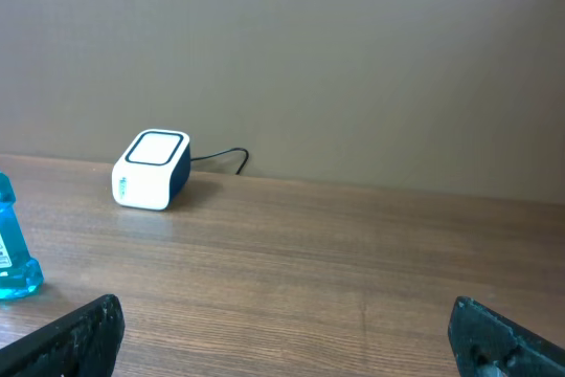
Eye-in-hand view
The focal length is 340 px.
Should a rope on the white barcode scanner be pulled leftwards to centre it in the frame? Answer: no
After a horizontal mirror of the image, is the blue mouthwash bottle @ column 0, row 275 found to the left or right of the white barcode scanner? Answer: right
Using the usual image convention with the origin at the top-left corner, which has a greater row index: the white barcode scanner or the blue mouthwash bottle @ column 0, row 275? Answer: the blue mouthwash bottle
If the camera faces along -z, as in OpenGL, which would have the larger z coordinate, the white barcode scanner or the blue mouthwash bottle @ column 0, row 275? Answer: the blue mouthwash bottle
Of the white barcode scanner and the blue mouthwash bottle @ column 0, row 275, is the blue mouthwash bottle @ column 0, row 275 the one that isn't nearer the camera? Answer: no
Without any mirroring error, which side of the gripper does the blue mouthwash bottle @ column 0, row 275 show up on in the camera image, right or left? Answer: left
